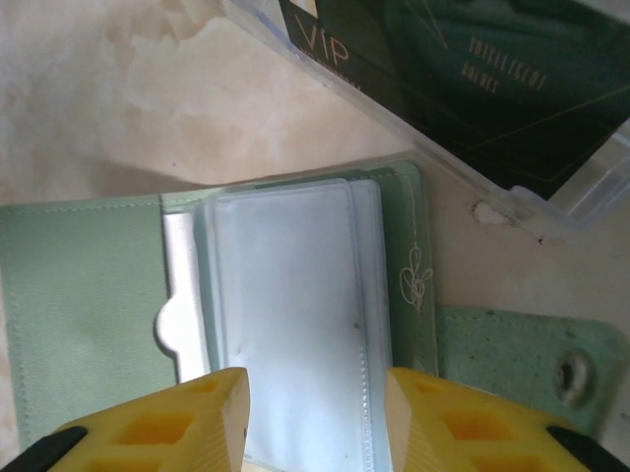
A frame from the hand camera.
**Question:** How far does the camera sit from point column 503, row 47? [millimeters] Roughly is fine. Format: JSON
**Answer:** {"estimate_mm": 62}

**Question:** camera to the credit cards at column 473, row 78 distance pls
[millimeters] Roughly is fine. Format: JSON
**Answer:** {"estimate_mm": 72}

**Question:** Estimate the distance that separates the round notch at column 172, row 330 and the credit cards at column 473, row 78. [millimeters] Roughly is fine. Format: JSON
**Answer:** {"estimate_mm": 135}

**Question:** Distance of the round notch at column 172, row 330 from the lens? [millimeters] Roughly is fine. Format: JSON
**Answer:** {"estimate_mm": 153}

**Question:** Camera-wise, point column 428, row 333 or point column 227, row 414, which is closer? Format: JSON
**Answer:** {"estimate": "point column 227, row 414"}

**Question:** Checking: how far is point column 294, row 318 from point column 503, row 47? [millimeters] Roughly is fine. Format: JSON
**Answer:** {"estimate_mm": 91}

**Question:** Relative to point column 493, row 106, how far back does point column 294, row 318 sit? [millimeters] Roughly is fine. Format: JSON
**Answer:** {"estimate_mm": 50}

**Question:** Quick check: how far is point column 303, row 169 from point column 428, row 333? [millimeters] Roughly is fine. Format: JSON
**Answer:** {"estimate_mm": 65}

